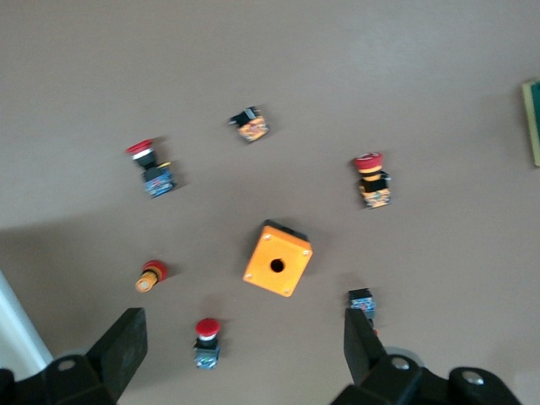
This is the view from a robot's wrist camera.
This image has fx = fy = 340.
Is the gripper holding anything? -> No, there is nothing between its fingers.
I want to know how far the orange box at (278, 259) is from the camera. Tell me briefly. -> 47.9cm from the camera.
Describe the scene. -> Several small electrical-looking parts are spread out on a plain grey surface, some with red caps and some with blue or orange bases. An orange block with a dark round hole lies near the middle. Black gripper fingers reach in from the bottom, and part of a green object shows at the right edge.
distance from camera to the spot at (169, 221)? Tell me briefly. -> Close to 52.5cm.
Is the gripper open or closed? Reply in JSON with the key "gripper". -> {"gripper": "open"}
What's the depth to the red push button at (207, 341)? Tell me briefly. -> Close to 54.8cm.
